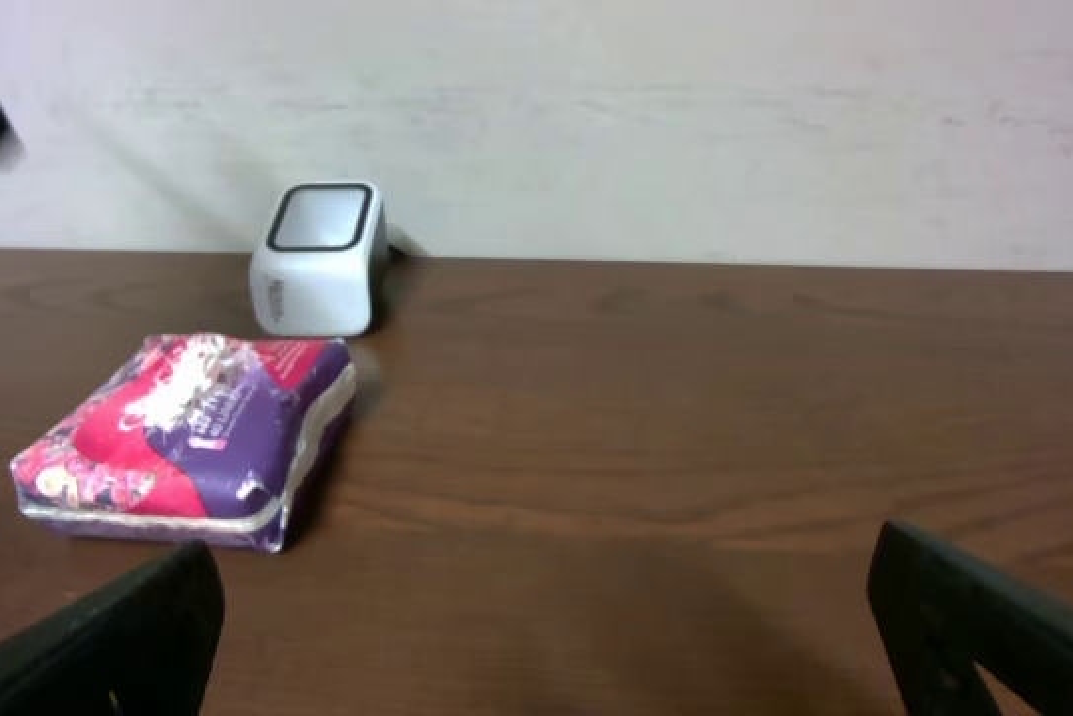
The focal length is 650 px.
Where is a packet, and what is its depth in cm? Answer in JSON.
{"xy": [181, 438], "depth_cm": 30.0}
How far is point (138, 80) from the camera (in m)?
0.553
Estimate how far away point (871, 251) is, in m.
0.570
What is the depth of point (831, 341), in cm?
48.1
